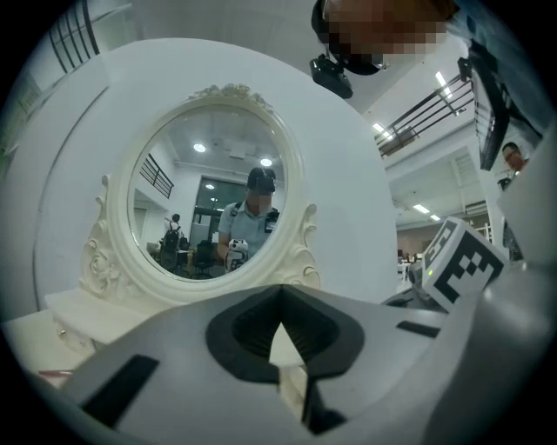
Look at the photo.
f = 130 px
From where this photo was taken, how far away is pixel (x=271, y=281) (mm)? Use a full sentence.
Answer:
The distance from the camera to pixel (x=271, y=281) is 290 mm.
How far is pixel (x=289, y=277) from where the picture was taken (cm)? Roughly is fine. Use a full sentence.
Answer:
Pixel (x=289, y=277) lies at roughly 29 cm from the camera.
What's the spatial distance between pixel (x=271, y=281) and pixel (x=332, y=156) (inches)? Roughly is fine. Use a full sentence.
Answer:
The Euclidean distance from pixel (x=271, y=281) to pixel (x=332, y=156) measures 20 in.
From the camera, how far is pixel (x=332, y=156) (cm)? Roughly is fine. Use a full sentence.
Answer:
The camera is separated from pixel (x=332, y=156) by 48 cm.
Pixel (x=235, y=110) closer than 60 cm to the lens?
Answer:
yes
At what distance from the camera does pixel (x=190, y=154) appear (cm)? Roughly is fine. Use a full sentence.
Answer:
From the viewpoint of this photo, pixel (x=190, y=154) is 31 cm away.
